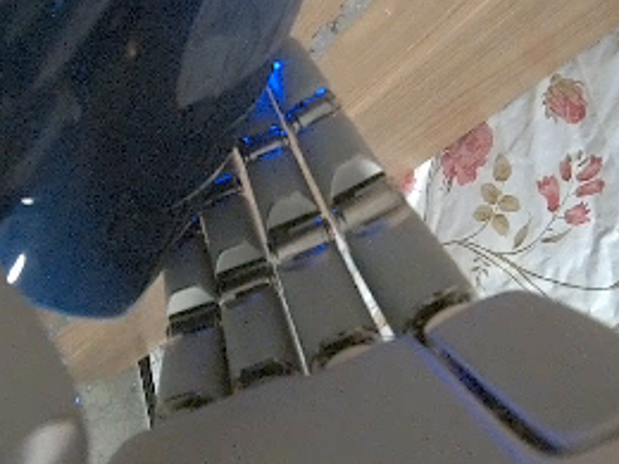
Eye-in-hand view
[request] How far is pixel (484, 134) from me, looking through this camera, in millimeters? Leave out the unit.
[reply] 563
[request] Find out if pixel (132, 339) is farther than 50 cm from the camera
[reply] yes
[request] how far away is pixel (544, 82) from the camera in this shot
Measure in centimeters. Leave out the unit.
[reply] 53.1
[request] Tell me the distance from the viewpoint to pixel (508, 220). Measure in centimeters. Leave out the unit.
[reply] 53.9
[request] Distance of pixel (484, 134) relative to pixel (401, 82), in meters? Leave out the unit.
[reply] 0.159
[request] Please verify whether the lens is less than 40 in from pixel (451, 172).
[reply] yes
